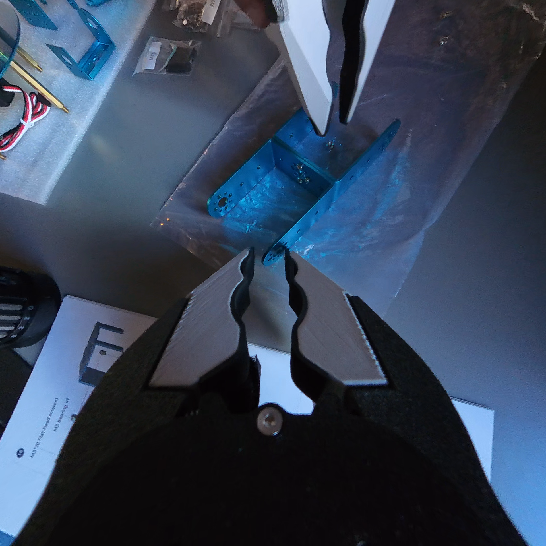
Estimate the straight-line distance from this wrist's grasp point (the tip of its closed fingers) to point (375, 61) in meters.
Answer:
0.177

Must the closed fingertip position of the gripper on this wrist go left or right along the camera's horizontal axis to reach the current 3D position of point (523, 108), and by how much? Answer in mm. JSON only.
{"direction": "right", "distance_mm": 173}

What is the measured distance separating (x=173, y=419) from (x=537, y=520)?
7.28 inches

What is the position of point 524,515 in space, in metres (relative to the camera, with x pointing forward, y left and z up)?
(0.113, -0.124, -0.120)

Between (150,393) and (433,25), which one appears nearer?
(150,393)

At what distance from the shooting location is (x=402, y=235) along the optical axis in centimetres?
15.1

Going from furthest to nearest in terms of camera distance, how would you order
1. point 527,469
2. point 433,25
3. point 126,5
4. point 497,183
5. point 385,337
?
point 126,5, point 433,25, point 497,183, point 527,469, point 385,337

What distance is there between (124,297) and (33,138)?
7.19 inches

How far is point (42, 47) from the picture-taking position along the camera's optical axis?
23.6cm

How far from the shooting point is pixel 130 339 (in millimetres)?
160

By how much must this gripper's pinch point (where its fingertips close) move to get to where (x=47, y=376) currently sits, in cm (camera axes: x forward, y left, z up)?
(0.8, 15.8, -8.7)

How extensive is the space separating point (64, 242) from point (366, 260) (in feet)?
0.765

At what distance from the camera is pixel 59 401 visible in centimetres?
15.5

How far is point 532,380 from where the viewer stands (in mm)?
125

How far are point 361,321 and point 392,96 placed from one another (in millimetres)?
186

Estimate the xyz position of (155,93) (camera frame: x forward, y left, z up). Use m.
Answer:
(0.207, 0.106, 0.162)

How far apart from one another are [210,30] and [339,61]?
12.8 cm

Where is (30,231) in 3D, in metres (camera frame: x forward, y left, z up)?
(0.192, 0.203, 0.035)

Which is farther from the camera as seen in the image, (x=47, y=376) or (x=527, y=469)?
(x=47, y=376)

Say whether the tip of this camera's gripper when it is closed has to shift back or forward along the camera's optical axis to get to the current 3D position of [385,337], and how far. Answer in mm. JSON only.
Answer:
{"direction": "back", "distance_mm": 76}

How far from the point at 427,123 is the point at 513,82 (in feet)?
0.215

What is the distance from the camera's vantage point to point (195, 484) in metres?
0.043

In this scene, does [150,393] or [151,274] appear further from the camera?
[151,274]

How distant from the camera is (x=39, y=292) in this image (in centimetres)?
16.3

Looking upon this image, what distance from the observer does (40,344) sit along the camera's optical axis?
0.553ft

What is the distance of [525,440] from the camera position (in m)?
0.119

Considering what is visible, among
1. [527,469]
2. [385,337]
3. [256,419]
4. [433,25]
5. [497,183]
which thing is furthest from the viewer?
[433,25]
